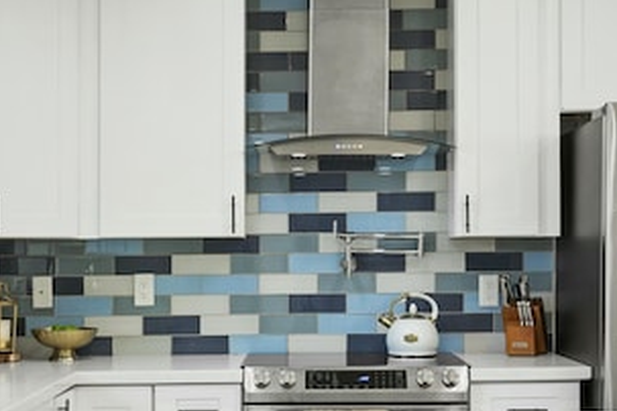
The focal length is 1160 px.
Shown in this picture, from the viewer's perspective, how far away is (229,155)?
13.5 feet

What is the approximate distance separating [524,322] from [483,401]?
1.71 feet

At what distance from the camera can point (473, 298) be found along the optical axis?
4486mm

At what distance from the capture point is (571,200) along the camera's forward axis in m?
4.21

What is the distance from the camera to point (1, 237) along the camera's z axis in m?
3.92

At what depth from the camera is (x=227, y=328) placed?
442 centimetres

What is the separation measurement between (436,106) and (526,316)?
0.86 meters

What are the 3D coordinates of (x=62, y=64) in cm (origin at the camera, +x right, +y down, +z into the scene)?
(-86, -49, 404)

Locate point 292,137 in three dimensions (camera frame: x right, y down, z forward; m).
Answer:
(-0.06, -0.25, 4.33)

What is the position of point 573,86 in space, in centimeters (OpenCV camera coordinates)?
(92, -41, 420)

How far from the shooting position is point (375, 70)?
423cm

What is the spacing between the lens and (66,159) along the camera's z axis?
13.3 feet

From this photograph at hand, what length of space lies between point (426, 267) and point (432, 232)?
0.44ft

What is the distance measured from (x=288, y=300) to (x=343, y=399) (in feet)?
2.34

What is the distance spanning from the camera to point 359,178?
448cm

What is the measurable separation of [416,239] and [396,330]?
1.51 ft

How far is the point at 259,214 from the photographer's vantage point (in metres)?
4.45

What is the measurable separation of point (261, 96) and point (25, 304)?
47.1 inches
